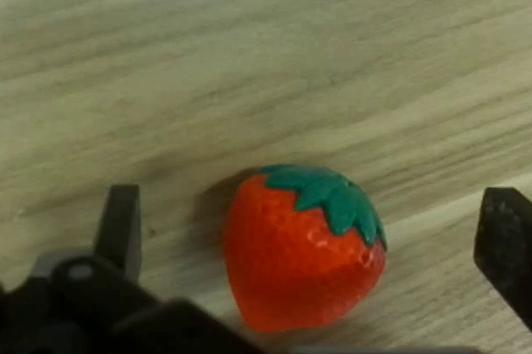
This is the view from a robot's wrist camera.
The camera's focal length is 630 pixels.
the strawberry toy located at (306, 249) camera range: 16.4 centimeters.
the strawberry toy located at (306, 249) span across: 4.4 centimeters.
